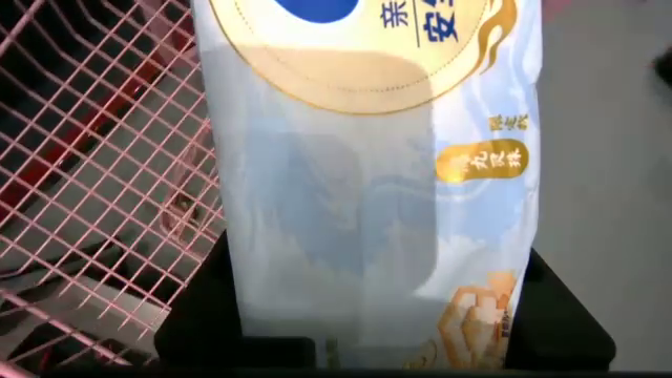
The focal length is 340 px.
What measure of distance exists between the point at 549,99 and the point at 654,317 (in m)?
0.715

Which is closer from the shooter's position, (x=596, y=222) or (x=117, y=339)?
(x=117, y=339)

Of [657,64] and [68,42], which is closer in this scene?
[68,42]

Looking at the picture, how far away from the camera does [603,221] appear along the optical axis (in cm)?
99.4

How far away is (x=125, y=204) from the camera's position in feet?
2.830

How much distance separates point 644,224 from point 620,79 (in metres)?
0.440

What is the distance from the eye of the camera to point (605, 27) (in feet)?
3.340

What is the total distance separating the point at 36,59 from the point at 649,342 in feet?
5.794

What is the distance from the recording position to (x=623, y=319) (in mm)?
987

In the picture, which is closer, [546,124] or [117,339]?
[117,339]

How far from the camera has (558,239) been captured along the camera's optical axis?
0.974 metres

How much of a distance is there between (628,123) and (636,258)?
1.327ft

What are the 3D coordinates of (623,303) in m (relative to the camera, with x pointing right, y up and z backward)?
(0.846, -0.331, -0.991)

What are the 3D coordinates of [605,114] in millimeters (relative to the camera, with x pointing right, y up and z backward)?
(809, 225, -1007)

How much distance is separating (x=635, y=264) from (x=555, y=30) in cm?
72.9

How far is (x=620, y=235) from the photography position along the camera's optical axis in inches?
39.33

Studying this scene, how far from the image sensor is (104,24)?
2.629 feet

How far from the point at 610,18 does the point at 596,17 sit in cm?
4.4

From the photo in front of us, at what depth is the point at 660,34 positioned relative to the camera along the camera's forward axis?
3.419ft

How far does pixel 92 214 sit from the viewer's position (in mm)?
852

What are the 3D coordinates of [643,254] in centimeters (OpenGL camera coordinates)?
(92.0, -19.0, -100.7)
